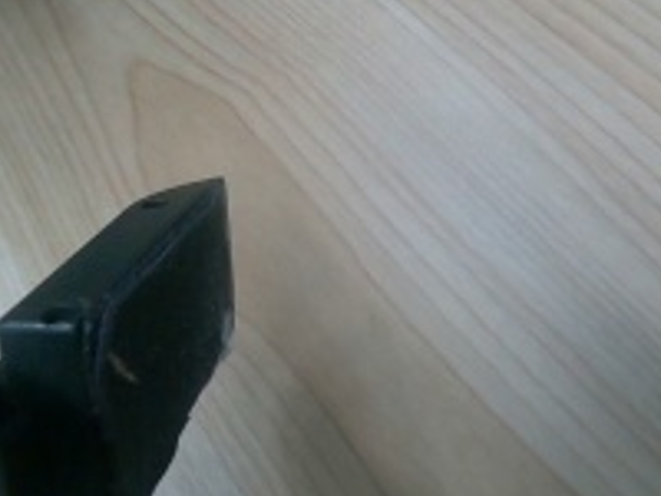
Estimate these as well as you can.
(1) distance camera pixel (183, 38)
Solution: 159 mm.
(2) How far is it from pixel (530, 279) over to pixel (414, 90)?
Solution: 47 mm.
(3) How far is pixel (527, 229) from me, looking through this camera?
Solution: 126 mm.
(4) From this vantage point, how far off is pixel (64, 41)?
Solution: 163 mm.
(5) From the camera, how far is pixel (570, 481)?
Solution: 105 mm.
